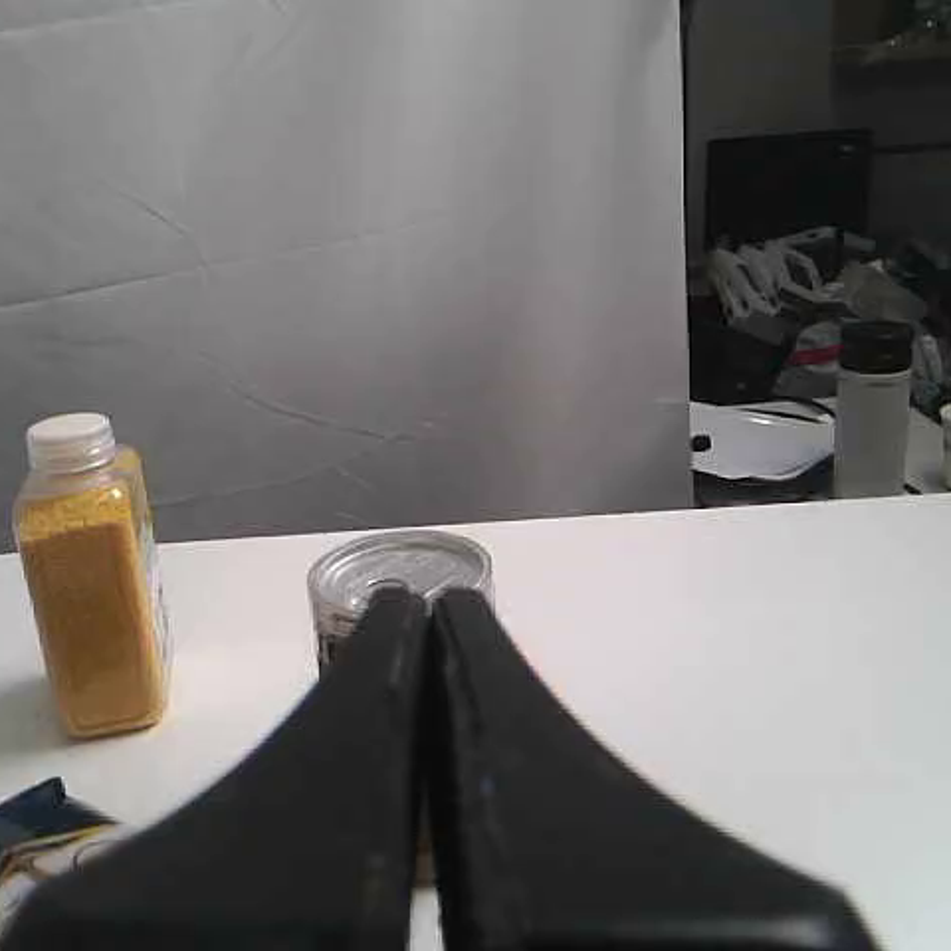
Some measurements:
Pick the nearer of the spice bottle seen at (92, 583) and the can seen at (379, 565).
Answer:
Looking at the spice bottle seen at (92, 583) and the can seen at (379, 565), what sits nearer the lens is the can.
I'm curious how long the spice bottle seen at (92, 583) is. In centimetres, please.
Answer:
The true length of the spice bottle seen at (92, 583), not its pixel size, is 16.9 cm.
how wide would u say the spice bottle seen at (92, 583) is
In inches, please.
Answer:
The estimated width of the spice bottle seen at (92, 583) is 2.4 in.
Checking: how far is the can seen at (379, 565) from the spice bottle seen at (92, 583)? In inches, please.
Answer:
Measured in 3D, the distance from the can seen at (379, 565) to the spice bottle seen at (92, 583) is 6.6 in.
